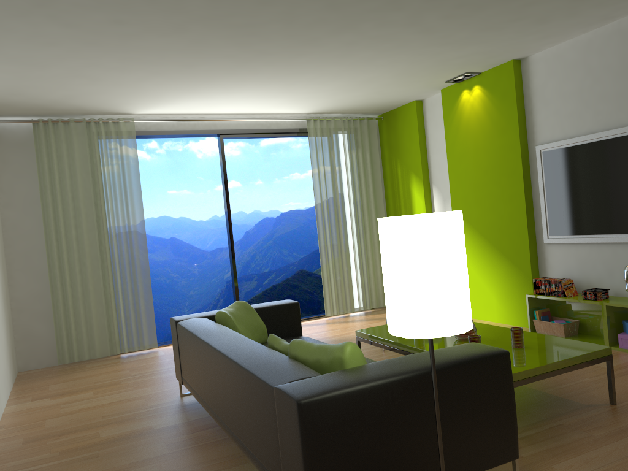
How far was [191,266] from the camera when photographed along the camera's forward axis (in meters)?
12.6

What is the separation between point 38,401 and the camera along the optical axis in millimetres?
4490

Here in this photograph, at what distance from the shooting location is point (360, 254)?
7208 mm

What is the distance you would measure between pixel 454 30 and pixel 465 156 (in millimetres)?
1973

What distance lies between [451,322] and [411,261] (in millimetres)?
232

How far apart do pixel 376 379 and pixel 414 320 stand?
445mm

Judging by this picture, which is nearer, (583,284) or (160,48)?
(160,48)

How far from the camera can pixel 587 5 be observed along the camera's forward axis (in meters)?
3.96

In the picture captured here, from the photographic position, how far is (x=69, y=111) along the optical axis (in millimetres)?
5605

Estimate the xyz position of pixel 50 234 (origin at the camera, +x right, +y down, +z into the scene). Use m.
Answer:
(-2.75, -0.01, 5.68)

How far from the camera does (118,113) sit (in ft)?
19.4

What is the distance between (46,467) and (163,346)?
10.2 ft

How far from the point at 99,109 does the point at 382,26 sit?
10.5ft

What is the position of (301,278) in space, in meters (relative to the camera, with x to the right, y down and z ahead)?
(-0.30, 1.02, 13.07)

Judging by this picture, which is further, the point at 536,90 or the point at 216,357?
the point at 536,90

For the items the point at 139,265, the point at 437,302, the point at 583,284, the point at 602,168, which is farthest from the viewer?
the point at 139,265

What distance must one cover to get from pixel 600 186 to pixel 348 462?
12.2 feet

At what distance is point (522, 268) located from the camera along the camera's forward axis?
5.41 meters

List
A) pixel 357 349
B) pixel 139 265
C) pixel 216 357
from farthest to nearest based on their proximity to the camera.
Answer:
pixel 139 265
pixel 216 357
pixel 357 349

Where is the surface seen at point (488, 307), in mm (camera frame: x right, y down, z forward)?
(1892, 781, 5897)

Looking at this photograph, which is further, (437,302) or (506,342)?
(506,342)

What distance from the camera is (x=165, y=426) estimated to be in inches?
142

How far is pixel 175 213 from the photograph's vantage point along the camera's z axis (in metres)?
12.5
